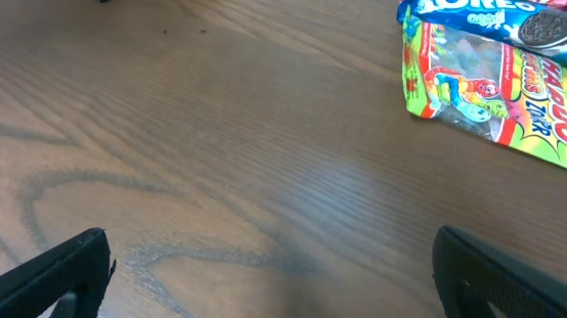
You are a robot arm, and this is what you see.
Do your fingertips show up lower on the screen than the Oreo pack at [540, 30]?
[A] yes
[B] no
A
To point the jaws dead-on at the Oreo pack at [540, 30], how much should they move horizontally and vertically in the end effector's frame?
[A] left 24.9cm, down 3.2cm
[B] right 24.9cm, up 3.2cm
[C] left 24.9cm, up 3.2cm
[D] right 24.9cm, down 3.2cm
B
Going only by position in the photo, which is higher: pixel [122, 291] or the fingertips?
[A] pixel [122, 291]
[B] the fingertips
B
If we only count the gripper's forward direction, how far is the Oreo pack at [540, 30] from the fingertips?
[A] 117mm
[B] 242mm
B
